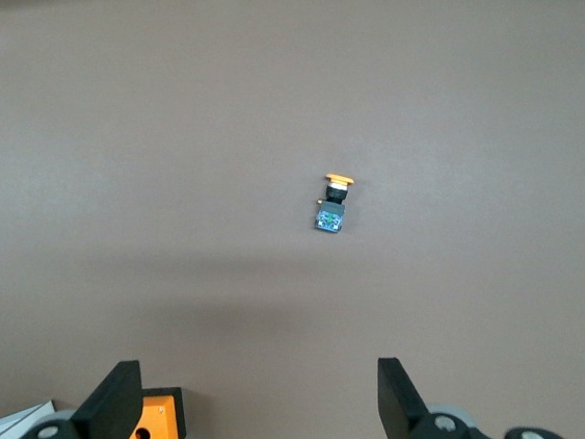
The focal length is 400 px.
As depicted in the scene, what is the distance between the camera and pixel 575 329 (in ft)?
1.773

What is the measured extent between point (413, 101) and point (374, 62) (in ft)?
0.250

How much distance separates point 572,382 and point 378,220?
0.337m

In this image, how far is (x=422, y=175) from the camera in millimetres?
559

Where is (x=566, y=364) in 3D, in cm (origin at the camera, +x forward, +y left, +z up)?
(54.2, -37.0, -19.5)

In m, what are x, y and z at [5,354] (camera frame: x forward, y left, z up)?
(0.622, 0.454, -0.213)

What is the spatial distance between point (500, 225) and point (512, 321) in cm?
13.3

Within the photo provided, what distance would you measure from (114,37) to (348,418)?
0.661 metres

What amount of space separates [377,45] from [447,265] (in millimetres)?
322

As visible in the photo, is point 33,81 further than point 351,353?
Yes

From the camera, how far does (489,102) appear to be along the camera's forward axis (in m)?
0.548

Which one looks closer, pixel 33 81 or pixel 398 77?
pixel 398 77

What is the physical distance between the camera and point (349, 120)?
0.568m

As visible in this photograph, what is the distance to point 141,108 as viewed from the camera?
0.598 m

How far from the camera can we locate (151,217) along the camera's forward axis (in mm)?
598

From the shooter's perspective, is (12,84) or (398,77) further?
(12,84)

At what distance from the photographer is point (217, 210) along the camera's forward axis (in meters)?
0.588

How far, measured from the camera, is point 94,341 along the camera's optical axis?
608 millimetres

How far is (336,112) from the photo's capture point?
57.0cm

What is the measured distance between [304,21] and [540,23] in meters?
0.318

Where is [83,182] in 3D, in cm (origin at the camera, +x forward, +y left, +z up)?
(60.8, 32.0, 5.7)
